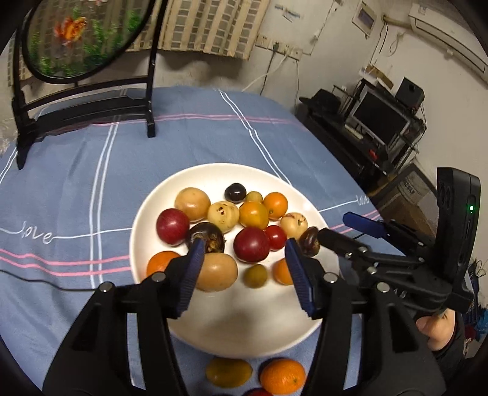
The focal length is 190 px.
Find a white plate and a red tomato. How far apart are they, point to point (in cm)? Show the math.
White plate: at (241, 322), depth ≈ 16.5 cm
Red tomato: at (277, 235), depth ≈ 22.4 cm
Gap across the image ≈ 9.6 cm
Depth gap = 22.4 − 16.5 = 5.9 cm
Total distance = √(gap across the image² + depth gap²) = √(9.6² + 5.9²) = 11.3 cm
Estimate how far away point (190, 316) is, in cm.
15.1
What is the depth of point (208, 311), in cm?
16.4
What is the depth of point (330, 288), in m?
0.07
